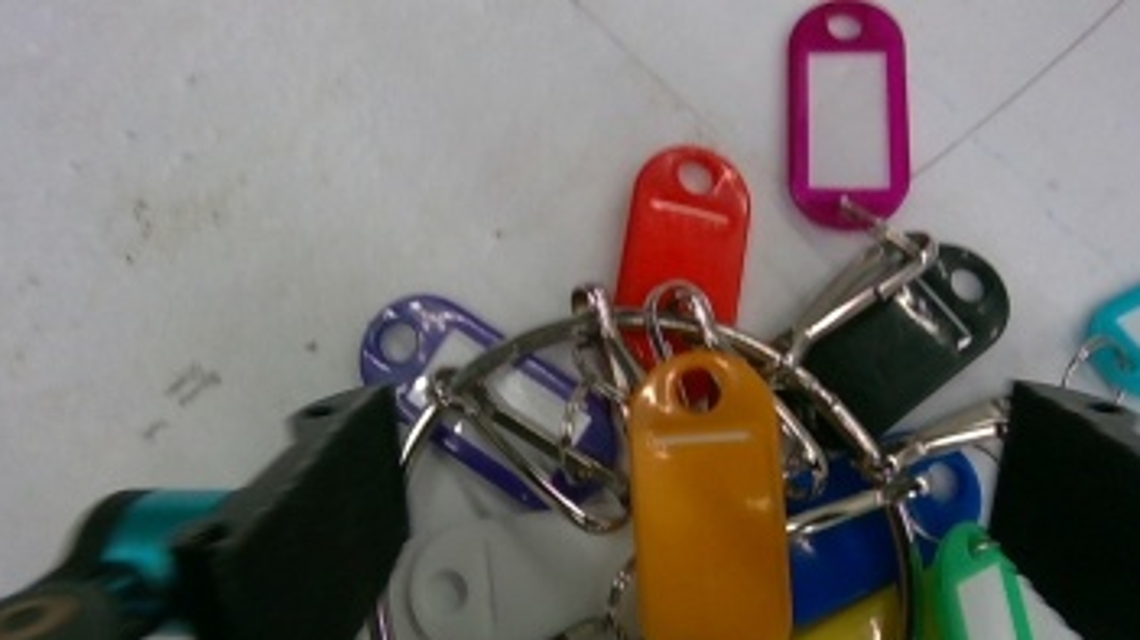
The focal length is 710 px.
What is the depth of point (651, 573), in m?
0.099
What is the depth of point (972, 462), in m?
0.118
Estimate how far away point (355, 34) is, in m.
0.135
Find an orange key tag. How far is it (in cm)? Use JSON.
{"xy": [703, 449], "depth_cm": 10.1}
